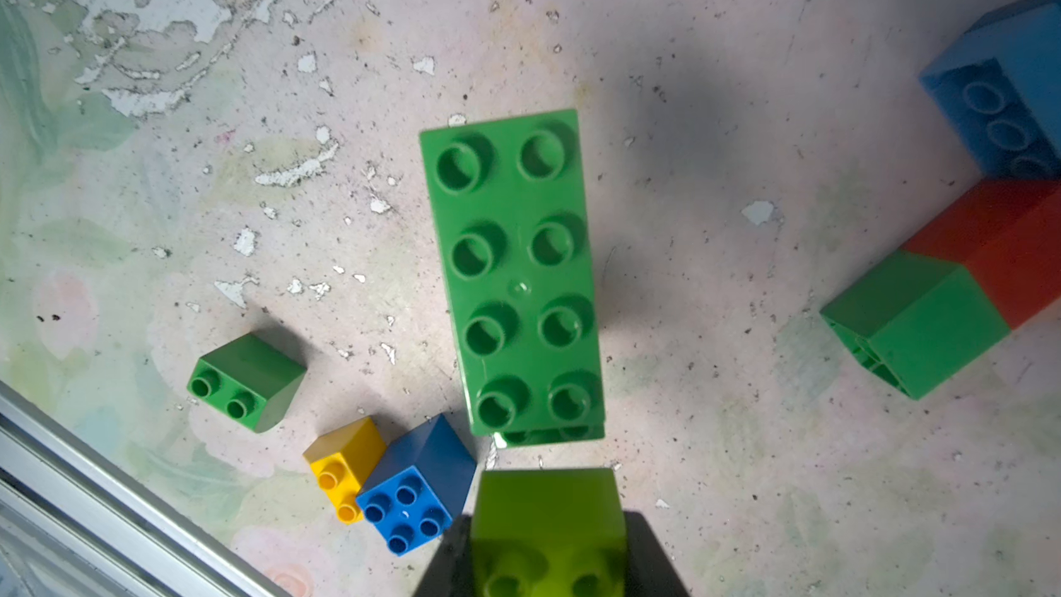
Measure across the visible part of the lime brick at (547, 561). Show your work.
True size ≈ 3.0 cm
Edge pixels: (472, 561), (627, 561)
Size in the image = 627 − 472 = 155 px
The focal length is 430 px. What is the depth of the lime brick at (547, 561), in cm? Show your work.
Distance from the camera = focal length × true size / size in the image = 430 × 3.0 / 155 = 8.3 cm
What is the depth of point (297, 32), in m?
0.17
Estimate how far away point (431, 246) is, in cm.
19.1
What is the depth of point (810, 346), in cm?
19.1
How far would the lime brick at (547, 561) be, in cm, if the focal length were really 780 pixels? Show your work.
Distance from the camera = focal length × true size / size in the image = 780 × 3.0 / 155 = 15.1 cm
